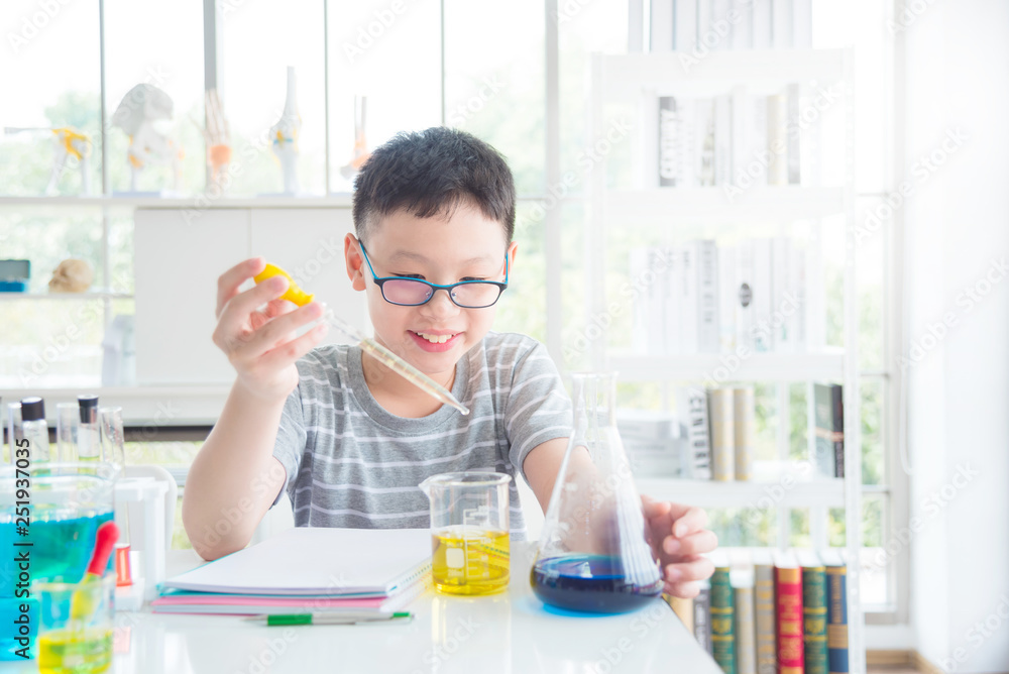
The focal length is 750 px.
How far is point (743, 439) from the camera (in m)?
1.907
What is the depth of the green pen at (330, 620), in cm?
58.5
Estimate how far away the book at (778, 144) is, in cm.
191.2
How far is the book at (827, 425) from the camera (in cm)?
192.2
